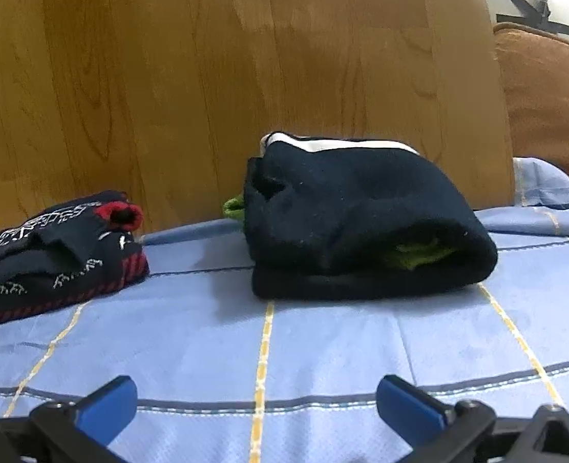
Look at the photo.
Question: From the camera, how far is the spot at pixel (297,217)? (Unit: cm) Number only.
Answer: 26.8

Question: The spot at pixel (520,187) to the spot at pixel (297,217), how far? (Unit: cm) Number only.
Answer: 32.0

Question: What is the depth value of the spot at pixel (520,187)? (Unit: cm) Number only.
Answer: 40.8

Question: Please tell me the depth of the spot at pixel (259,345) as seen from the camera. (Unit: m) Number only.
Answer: 0.213

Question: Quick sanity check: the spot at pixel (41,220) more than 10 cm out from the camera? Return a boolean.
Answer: true

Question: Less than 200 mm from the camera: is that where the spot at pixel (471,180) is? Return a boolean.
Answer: false

